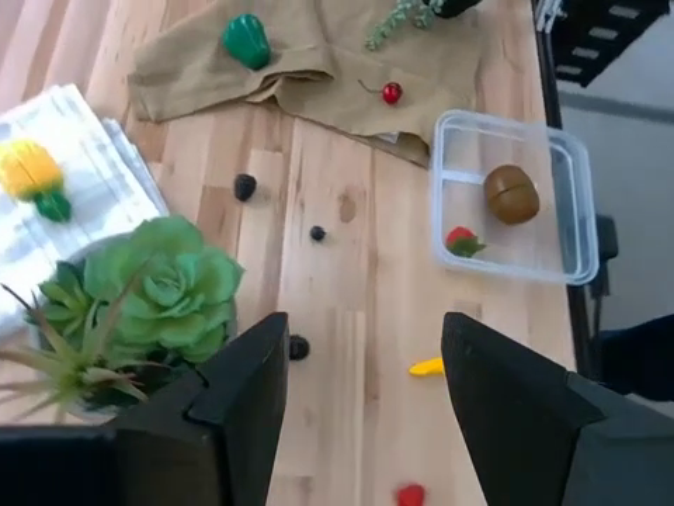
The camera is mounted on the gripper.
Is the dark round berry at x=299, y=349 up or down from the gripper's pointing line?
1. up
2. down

2.

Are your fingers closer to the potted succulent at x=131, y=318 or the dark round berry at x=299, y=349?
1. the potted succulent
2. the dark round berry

1.

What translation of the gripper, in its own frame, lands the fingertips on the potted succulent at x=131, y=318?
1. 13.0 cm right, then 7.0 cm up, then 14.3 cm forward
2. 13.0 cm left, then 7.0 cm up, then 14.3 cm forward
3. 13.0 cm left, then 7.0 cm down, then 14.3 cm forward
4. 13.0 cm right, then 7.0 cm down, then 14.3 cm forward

3.

